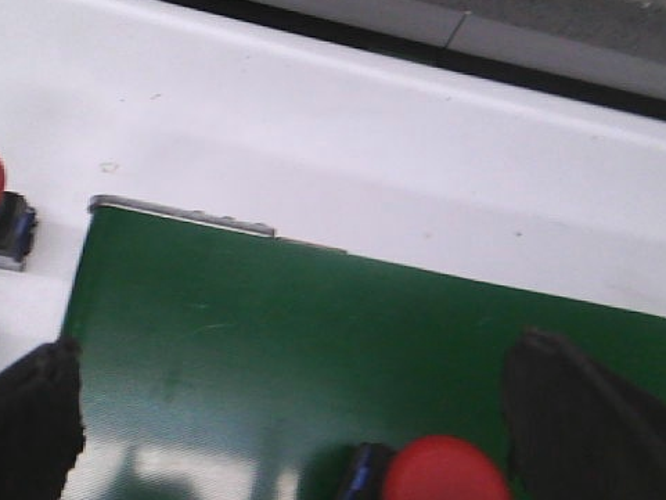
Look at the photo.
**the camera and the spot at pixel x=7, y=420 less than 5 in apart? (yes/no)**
yes

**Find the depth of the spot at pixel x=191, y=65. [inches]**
15.3 in

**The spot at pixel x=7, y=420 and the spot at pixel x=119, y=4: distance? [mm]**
361 mm

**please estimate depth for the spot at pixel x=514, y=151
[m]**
0.415 m

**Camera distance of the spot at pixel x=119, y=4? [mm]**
393 mm

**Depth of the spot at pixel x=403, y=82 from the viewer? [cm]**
41.7 cm

